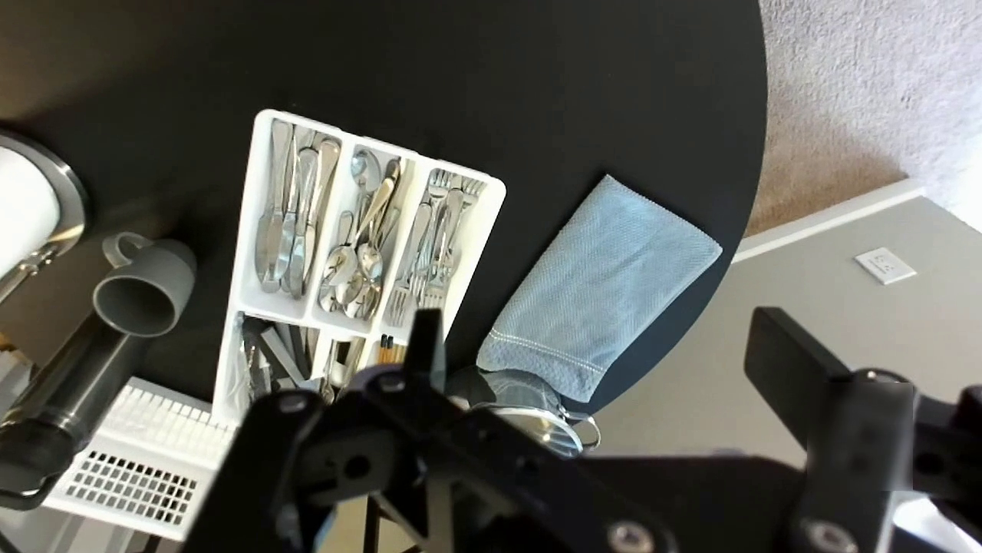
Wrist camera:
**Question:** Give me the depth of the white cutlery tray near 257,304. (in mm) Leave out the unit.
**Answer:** 745

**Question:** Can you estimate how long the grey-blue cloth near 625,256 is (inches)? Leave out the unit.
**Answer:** 12.1

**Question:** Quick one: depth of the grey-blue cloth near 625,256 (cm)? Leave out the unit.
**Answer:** 77.9

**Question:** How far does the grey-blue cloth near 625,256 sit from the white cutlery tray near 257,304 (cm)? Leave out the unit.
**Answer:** 50.1

